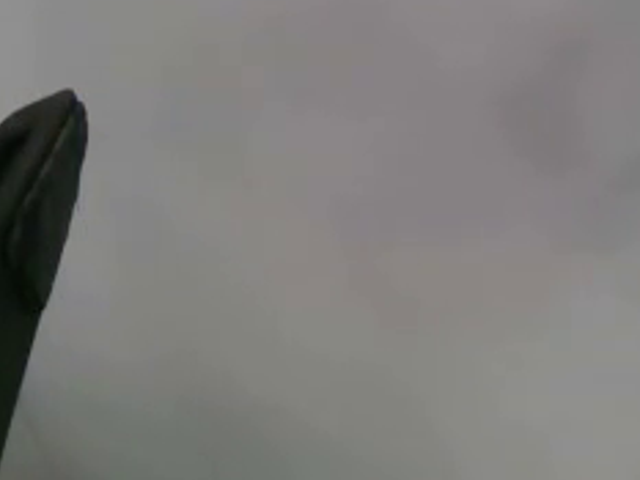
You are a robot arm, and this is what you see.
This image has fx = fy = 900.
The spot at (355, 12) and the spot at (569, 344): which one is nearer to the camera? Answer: spot at (355, 12)
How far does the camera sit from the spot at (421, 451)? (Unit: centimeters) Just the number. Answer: 40.4
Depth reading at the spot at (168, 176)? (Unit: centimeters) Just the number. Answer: 35.7
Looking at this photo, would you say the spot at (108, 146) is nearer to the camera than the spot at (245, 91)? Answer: nope
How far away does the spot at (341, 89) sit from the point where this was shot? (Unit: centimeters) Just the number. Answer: 28.7
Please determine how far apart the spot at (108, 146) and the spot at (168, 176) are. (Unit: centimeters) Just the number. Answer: 2.8
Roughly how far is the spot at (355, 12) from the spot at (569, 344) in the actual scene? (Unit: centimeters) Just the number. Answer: 14.0
